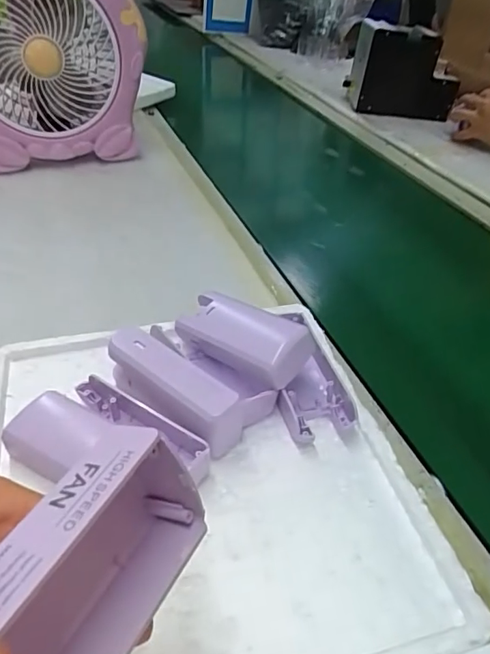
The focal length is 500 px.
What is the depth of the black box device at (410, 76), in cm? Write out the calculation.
Endpoints: (348, 79), (458, 80)
Actual size ≈ 20.7 cm
Size in pixels = √((458 − 348)² + (80 − 79)²) = 110 px
Distance = focal length × actual size ÷ size in pixels = 500 × 20.7 ÷ 110 = 94.1 cm
